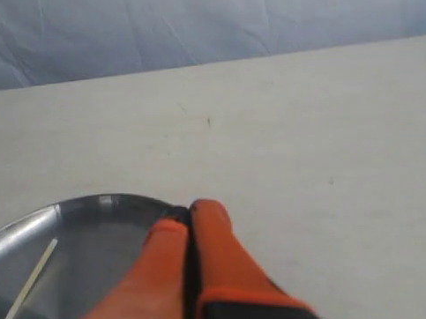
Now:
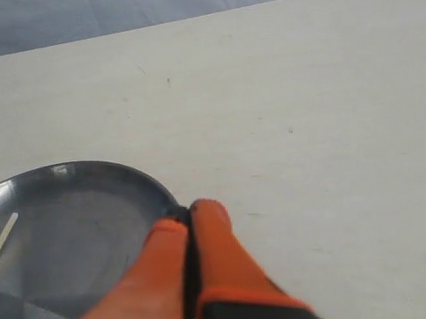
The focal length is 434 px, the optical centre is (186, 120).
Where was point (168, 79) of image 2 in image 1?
[208, 119]
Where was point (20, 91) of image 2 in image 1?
[66, 119]
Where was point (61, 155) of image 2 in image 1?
[102, 185]
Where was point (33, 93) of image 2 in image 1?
[78, 123]
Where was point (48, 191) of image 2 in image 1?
[88, 219]
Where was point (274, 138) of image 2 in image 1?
[312, 186]
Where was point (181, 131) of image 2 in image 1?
[219, 171]
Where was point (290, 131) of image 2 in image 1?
[328, 181]
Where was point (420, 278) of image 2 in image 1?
out of view
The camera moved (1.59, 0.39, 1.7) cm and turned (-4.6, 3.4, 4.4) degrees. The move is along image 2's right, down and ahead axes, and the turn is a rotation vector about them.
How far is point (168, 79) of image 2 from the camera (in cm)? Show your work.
Same point in image 1: (208, 119)
Lens distortion: small
Corrected for the turn = (208, 119) rotated by (4.6, -3.4, -4.4) degrees = (181, 83)
Disparity in x = 181 - 168 = 13 px
Pixels from centre = 181 - 186 = -5 px
Depth = (focal length * move right - pixels from centre * move ahead) / disparity = (434 * 1.59 - (-5) * 1.7) / 13 = (690.06 - (-8.5)) / 13 = 698.56 / 13 = 53.7 cm
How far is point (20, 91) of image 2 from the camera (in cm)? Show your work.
Same point in image 1: (66, 119)
Lens distortion: small
Corrected for the turn = (66, 119) rotated by (4.6, -3.4, -4.4) degrees = (36, 94)
Disparity in x = 36 - 20 = 16 px
Pixels from centre = 36 - 186 = -150 px
Depth = (focal length * move right - pixels from centre * move ahead) / disparity = (434 * 1.59 - (-150) * 1.7) / 16 = (690.06 - (-255)) / 16 = 945.06 / 16 = 59.1 cm
